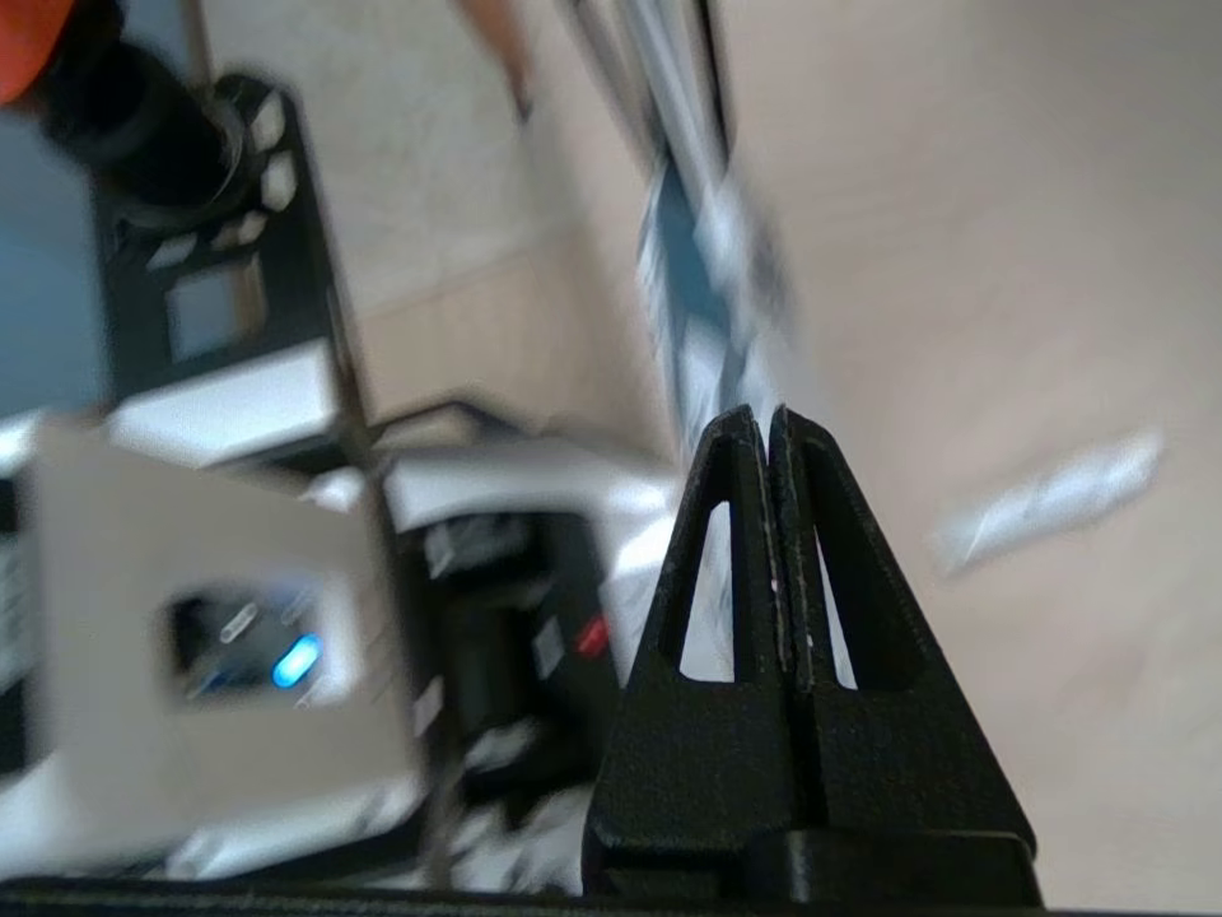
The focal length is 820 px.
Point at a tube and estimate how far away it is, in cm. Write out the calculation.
Pixel: (1048, 496)
Endpoints: (938, 558), (1162, 452)
Apparent span = sqrt((1162 - 938)^2 + (558 - 452)^2) = 248 px
True span: about 8.3 cm
Depth = focal length * true span / apparent span = 820 * 8.3 / 248 = 27.4 cm
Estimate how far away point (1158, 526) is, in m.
0.264
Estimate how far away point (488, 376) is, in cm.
120.4
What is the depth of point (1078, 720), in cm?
25.1
